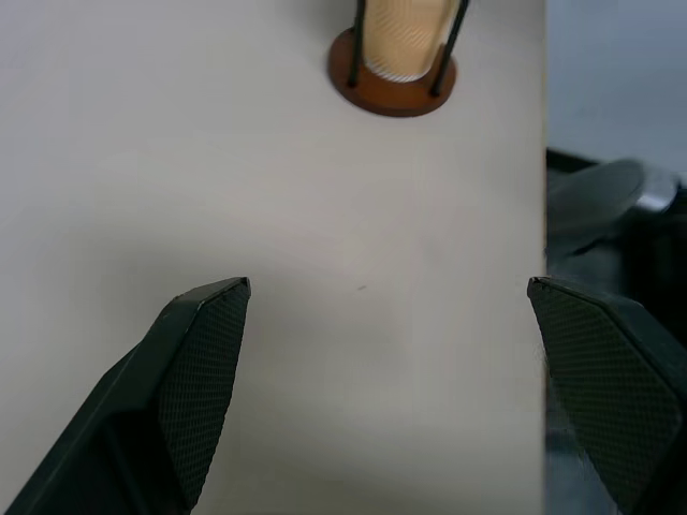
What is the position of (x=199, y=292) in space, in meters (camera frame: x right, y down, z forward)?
(-0.030, 0.007, 0.087)

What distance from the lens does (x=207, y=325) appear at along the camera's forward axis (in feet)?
0.250

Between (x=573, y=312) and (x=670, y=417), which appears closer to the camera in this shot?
(x=670, y=417)

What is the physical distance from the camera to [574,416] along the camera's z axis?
0.083m

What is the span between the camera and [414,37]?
29.0cm

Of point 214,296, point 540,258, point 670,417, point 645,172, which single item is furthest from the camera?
point 645,172

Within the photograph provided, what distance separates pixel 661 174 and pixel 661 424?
499 mm

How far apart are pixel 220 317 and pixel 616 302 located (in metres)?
0.075

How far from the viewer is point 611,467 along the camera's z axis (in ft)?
0.237

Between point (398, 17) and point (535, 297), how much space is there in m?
0.246

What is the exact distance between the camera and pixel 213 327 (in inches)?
3.10

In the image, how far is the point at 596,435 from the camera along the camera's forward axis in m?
0.076

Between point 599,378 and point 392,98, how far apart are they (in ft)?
0.920

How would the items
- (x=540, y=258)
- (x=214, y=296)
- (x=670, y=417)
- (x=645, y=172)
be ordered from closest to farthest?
1. (x=670, y=417)
2. (x=214, y=296)
3. (x=540, y=258)
4. (x=645, y=172)

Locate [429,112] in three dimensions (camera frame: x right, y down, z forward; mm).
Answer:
(65, -112, 320)

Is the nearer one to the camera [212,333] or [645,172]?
[212,333]

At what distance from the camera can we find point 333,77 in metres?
0.321

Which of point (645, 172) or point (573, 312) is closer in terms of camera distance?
point (573, 312)

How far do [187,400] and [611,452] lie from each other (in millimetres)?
72

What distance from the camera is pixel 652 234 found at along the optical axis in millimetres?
452

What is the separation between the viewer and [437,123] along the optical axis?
318mm

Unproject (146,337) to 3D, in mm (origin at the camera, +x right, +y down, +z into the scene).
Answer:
(-33, 13, 70)
